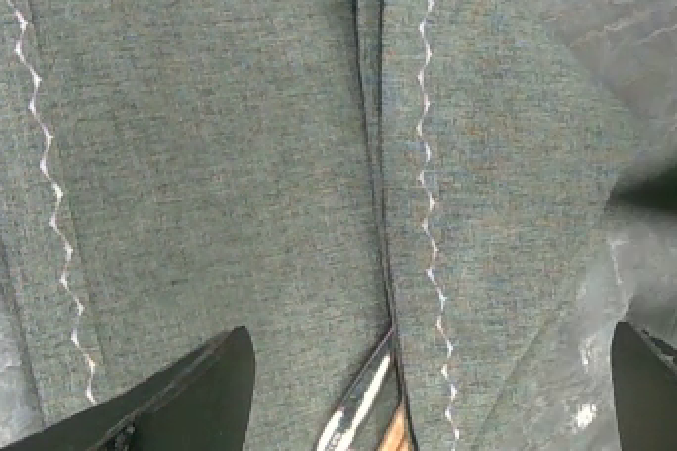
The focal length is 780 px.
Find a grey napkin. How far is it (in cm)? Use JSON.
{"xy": [240, 76], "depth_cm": 33.1}
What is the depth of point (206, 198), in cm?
32.3
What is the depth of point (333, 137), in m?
0.348
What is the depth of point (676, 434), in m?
0.110
